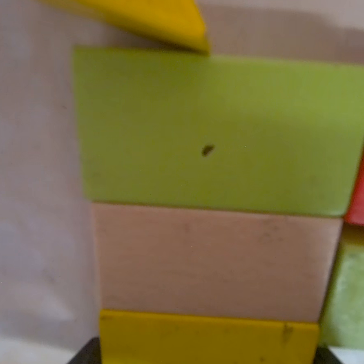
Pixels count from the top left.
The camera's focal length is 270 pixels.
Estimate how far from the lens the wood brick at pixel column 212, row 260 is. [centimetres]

approx. 7 centimetres

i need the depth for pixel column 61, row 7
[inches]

approx. 3 inches

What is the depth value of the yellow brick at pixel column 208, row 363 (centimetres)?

approx. 8 centimetres

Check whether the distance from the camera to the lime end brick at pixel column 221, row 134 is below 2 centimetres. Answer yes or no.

no

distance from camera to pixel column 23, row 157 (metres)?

approx. 0.08 metres

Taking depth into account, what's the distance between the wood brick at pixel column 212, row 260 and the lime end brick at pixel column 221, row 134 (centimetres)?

approx. 3 centimetres

